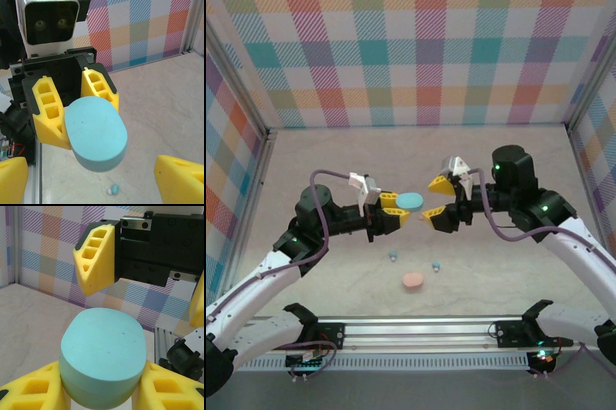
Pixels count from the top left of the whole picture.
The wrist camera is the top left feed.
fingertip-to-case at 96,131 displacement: 0.2 inches to the right, then 0.2 inches up, then 1.0 inches forward.
